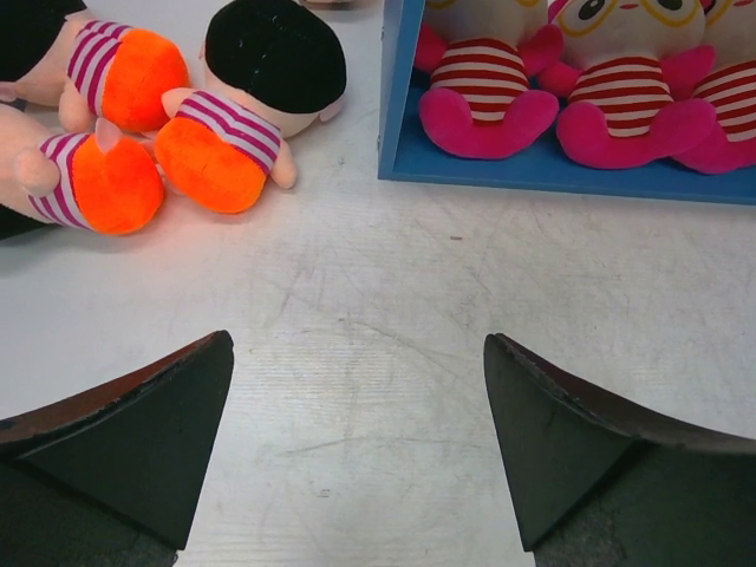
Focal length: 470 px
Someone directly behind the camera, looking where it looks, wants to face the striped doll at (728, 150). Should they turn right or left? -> Right.
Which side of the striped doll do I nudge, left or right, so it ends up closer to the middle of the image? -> Right.
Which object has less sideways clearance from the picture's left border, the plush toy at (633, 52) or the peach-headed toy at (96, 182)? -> The peach-headed toy.
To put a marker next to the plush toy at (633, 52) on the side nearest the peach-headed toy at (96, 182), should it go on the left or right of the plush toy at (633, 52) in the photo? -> Left.
